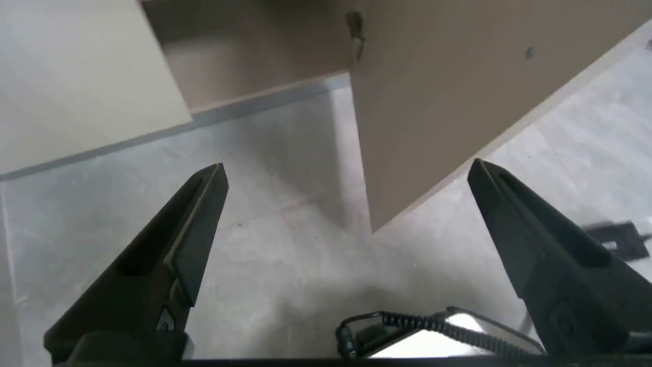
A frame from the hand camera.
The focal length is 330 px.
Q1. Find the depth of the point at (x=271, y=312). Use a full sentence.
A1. The distance between the lens and the point at (x=271, y=312) is 26.2 in.

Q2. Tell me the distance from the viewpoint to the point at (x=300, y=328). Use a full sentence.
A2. The distance from the camera to the point at (x=300, y=328) is 26.4 in.

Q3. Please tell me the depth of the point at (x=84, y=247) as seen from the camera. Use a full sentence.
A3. Looking through the camera, the point at (x=84, y=247) is about 26.3 in away.

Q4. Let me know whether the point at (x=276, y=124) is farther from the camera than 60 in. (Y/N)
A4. N.

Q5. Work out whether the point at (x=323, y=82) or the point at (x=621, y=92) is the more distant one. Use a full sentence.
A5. Of the two, the point at (x=323, y=82) and the point at (x=621, y=92), the farther is the point at (x=621, y=92).

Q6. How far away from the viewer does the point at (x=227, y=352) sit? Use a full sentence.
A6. The depth of the point at (x=227, y=352) is 25.0 in.

